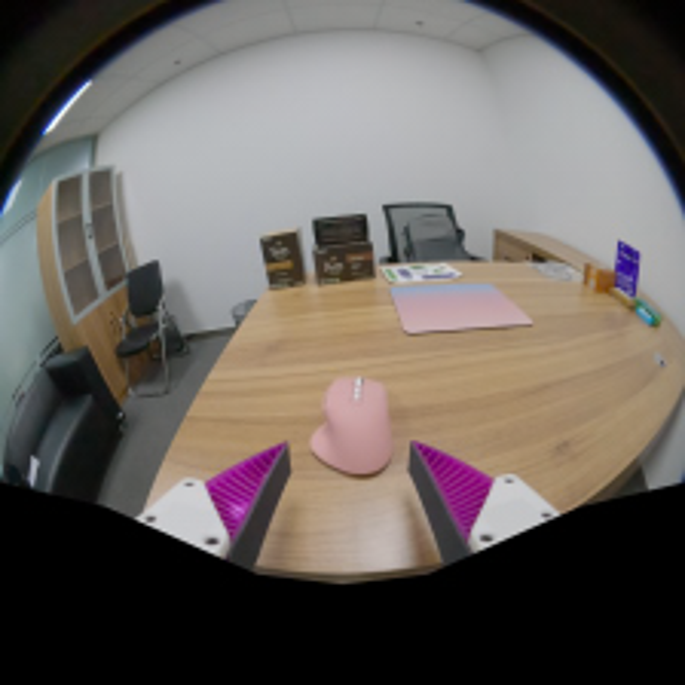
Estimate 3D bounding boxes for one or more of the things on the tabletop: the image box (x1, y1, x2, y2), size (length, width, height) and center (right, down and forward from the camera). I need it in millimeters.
pink computer mouse: [312, 376, 391, 474], [96, 75, 38], [10, 82, 258] mm

